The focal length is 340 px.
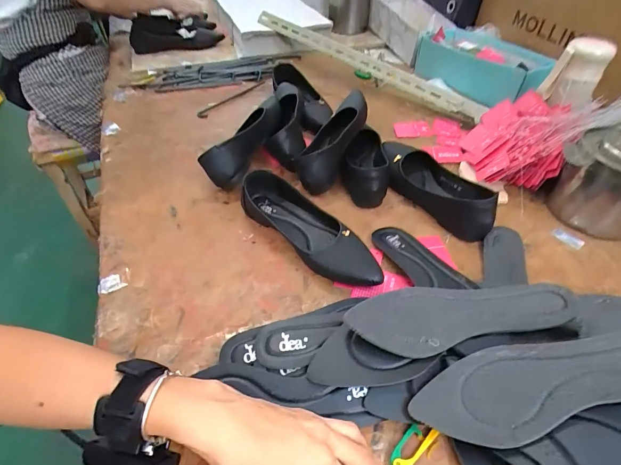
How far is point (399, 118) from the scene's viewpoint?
78.3cm

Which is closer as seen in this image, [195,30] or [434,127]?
[434,127]

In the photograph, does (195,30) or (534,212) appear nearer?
(534,212)

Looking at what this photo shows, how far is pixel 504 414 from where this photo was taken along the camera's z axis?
295mm

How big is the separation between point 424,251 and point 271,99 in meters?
0.46

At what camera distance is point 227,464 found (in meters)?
0.23

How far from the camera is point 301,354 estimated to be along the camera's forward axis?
0.36 m

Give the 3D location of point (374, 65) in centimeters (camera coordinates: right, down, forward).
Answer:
(15.1, -39.7, 80.9)

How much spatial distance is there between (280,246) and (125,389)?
0.28 m

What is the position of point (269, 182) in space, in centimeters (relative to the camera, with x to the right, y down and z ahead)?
(-6.3, -7.7, 52.9)

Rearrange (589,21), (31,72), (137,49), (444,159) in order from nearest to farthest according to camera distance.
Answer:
(444,159) → (31,72) → (137,49) → (589,21)

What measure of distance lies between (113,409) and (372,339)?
0.749 feet

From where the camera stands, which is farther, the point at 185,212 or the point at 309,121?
the point at 309,121

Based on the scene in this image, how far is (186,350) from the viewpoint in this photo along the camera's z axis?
389mm

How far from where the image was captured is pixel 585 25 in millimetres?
1135

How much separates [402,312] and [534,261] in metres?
0.23

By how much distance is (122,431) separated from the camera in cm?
24.4

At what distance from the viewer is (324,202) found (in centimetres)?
56.7

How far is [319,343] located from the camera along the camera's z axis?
1.210ft

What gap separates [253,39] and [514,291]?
34.54 inches

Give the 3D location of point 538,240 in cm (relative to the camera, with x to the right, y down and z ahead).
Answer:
(32.7, 1.1, 49.0)

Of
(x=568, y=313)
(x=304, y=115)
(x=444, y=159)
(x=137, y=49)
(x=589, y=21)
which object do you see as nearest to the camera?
(x=568, y=313)

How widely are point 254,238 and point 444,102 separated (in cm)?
49.4
